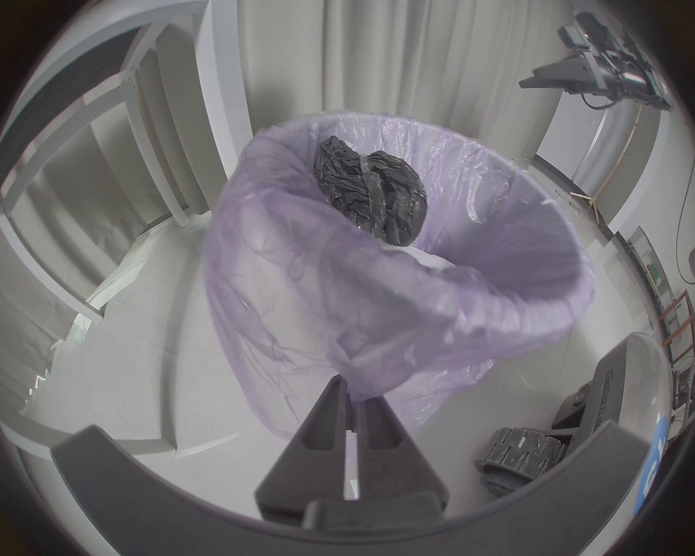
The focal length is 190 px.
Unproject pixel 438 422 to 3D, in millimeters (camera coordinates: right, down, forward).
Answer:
(129, 198, 202)

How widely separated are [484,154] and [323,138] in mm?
159

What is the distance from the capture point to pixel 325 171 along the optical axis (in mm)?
144

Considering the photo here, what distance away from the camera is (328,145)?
0.14 m

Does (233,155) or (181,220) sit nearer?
(233,155)

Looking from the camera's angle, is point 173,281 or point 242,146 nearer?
point 242,146

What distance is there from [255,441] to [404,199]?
0.32m

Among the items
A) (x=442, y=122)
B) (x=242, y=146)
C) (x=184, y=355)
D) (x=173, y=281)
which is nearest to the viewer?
(x=242, y=146)

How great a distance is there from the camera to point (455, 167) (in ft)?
0.54

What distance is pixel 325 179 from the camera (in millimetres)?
146

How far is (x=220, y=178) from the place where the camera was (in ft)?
0.94

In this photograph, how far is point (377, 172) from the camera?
0.13 m

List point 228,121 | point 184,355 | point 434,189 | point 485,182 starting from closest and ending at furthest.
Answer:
point 228,121
point 485,182
point 434,189
point 184,355

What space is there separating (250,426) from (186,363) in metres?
0.15

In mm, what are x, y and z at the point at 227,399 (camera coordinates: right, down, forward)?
(-165, 168, 207)

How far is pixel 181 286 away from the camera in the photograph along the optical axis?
0.993 feet

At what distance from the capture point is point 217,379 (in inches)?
8.68

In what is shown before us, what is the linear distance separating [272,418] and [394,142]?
0.36 m

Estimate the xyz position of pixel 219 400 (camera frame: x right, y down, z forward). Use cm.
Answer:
(-17.7, 17.1, 20.4)

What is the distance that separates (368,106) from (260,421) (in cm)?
57.9

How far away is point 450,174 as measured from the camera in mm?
171
